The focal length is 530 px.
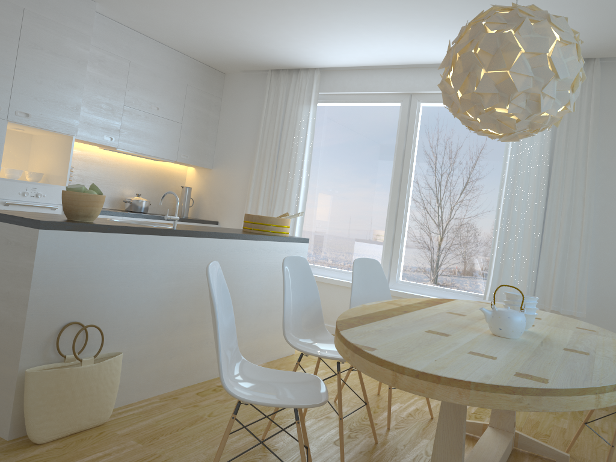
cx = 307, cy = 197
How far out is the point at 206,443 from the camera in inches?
98.5

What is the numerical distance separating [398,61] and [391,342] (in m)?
3.77

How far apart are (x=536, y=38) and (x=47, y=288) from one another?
2376 millimetres

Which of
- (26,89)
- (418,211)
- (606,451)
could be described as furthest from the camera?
(418,211)

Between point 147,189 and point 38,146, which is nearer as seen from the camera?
point 38,146

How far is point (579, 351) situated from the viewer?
6.84ft

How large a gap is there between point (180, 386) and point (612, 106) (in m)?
3.90

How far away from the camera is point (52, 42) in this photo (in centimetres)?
421

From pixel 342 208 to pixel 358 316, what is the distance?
10.9ft

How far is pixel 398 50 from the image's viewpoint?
4744 millimetres

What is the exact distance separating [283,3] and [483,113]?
7.31 feet

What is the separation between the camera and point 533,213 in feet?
14.5

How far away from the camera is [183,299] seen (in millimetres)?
3144

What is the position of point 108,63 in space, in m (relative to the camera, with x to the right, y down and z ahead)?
(-1.84, -1.24, 4.92)

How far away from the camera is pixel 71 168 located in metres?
4.82

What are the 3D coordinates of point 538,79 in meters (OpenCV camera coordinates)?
(0.96, -0.49, 2.22)

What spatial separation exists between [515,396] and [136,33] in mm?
4835

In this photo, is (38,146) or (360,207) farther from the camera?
(360,207)

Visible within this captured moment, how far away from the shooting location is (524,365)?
1.70m

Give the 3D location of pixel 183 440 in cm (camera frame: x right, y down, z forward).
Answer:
(-58, 114, 250)

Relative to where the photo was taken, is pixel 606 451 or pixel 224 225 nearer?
pixel 606 451

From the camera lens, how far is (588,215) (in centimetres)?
426

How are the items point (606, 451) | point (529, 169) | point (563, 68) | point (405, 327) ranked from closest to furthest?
point (405, 327) → point (563, 68) → point (606, 451) → point (529, 169)
